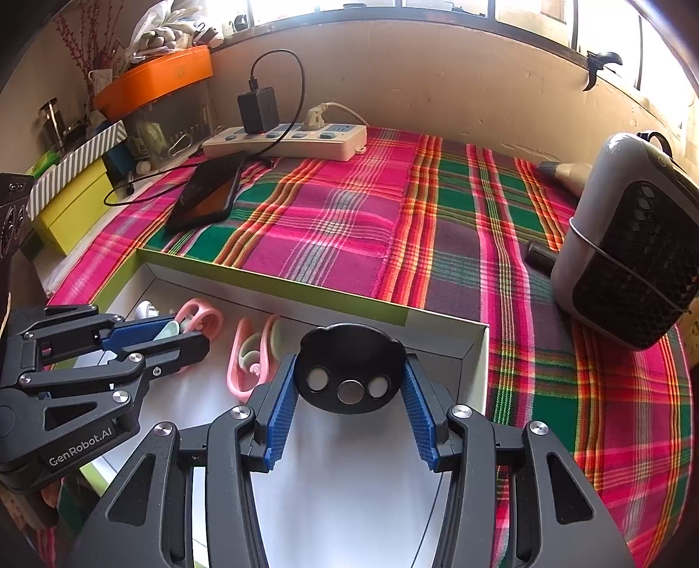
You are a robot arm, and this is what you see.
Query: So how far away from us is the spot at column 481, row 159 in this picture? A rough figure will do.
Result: About 30 cm.
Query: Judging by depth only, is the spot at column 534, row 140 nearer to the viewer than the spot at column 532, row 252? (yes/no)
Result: No.
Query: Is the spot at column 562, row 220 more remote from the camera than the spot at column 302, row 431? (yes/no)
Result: Yes.
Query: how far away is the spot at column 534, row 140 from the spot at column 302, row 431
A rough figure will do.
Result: About 48 cm.
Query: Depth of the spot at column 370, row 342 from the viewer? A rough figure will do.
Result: About 11 cm.
